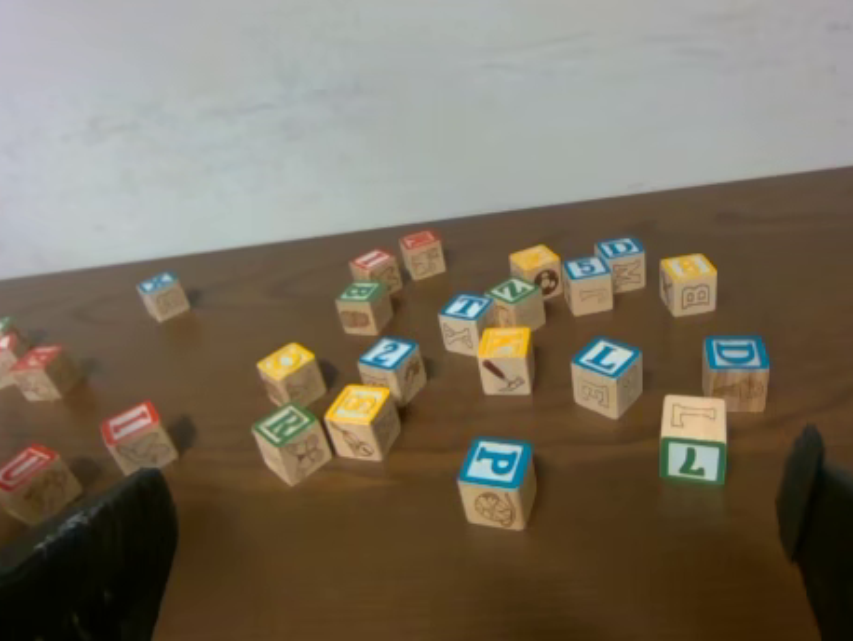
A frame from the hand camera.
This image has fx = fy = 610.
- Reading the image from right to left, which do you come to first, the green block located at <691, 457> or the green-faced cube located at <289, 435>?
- The green block.
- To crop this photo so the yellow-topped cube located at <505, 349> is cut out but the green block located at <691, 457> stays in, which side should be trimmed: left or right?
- Left.
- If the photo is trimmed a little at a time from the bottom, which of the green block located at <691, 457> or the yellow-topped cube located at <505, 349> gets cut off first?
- The green block.
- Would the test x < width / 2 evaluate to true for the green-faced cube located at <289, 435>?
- Yes.
